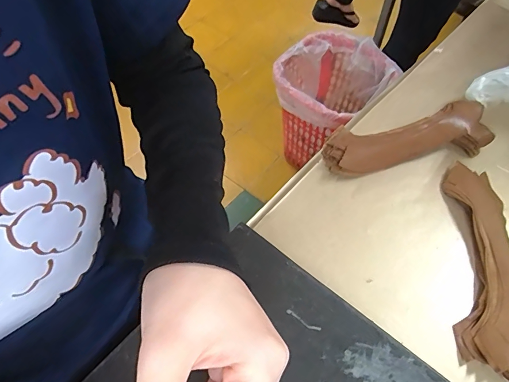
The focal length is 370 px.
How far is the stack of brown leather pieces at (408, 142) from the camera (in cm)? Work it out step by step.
Endpoints: (325, 165), (488, 128)
Physical span ≈ 20.4 cm
Span in the image = √((488 - 325)² + (165 - 128)²) = 167 px
Depth = focal length × physical span / span in the image = 370 × 20.4 / 167 = 45.2 cm
